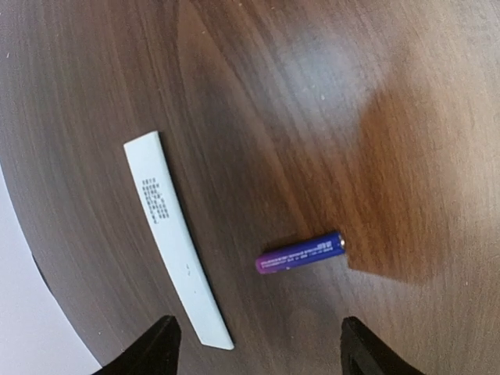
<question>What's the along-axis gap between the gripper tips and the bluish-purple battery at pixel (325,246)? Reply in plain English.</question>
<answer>The forward distance from the fingertips along the gripper's pointing direction to the bluish-purple battery at pixel (325,246) is 1.0 inches.</answer>
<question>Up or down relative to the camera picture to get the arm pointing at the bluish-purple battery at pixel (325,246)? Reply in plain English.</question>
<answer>For pointing at the bluish-purple battery at pixel (325,246), the required shift in the wrist image is up.</answer>
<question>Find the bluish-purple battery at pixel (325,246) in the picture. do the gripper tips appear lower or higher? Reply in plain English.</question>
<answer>In the picture, the gripper tips appear lower than the bluish-purple battery at pixel (325,246).</answer>
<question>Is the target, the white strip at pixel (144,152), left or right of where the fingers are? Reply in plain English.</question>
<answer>To grasp the white strip at pixel (144,152), the jaws have to slide left.</answer>
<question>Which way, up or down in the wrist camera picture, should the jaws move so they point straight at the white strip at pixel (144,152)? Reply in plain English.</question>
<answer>For the jaws to point directly at the white strip at pixel (144,152), the camera frame direction is up.</answer>
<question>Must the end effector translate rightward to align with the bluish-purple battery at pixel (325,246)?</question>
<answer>Yes</answer>
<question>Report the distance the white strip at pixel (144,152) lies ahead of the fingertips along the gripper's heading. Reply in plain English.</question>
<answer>The axial distance from the jaws to the white strip at pixel (144,152) is 2.7 inches.</answer>
